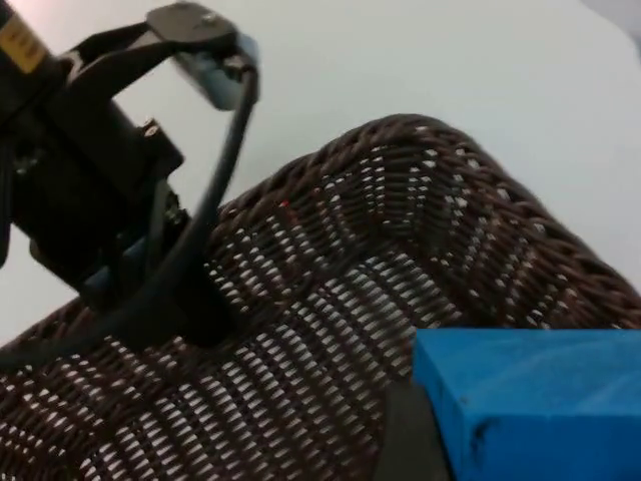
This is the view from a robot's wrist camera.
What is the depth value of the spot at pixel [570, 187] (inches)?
about 19.8 inches
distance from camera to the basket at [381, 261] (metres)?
about 0.408 metres
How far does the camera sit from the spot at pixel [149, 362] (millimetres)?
about 375 millimetres
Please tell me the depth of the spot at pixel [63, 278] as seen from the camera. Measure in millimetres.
about 237 millimetres
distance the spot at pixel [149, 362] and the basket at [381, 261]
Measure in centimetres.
about 16.1 centimetres
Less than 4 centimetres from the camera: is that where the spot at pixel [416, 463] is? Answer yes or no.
no
